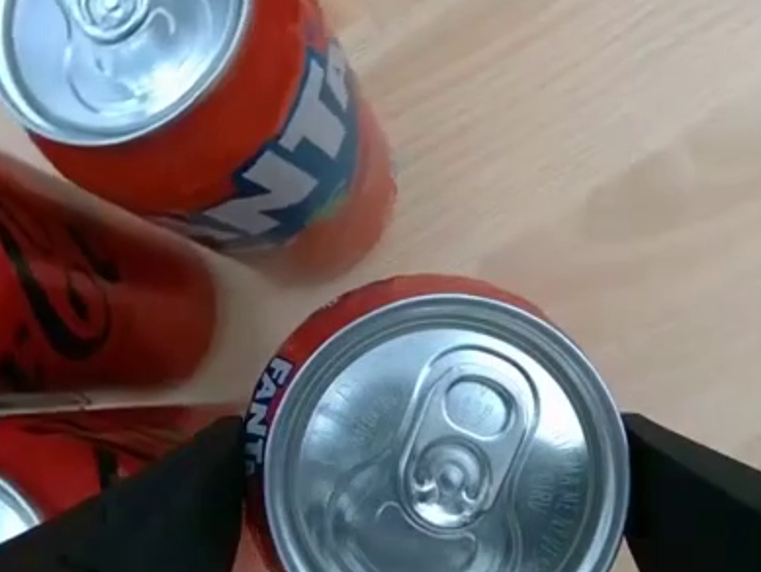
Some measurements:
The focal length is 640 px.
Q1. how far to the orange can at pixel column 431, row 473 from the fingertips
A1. around 2.0 centimeters

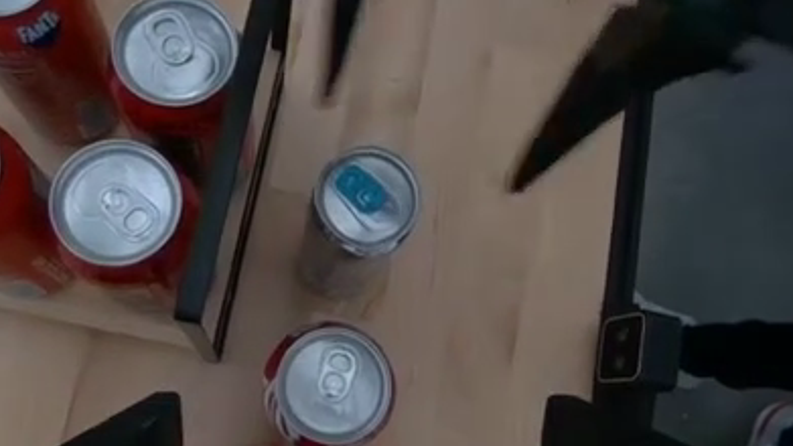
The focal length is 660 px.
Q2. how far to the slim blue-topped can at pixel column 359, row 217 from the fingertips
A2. around 21.7 centimeters

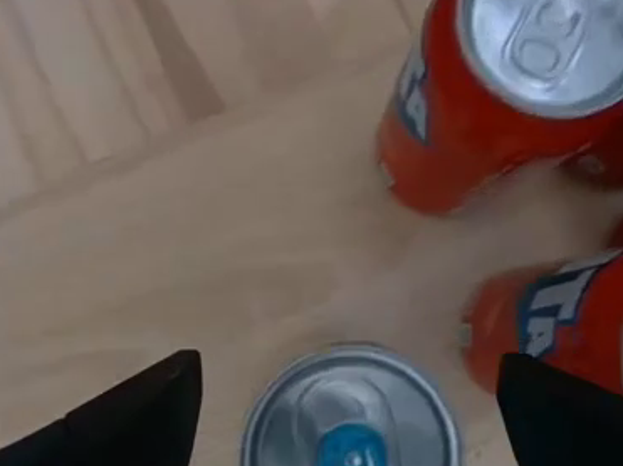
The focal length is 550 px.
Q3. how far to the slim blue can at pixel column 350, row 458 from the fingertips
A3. around 2.4 centimeters

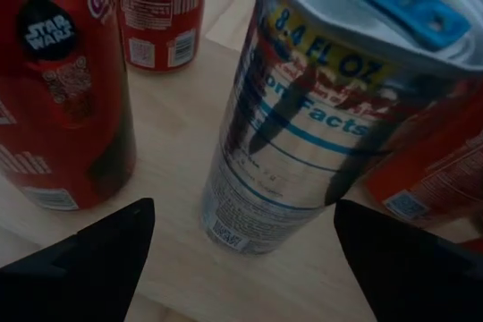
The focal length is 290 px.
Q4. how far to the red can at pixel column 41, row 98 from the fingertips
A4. around 7.7 centimeters

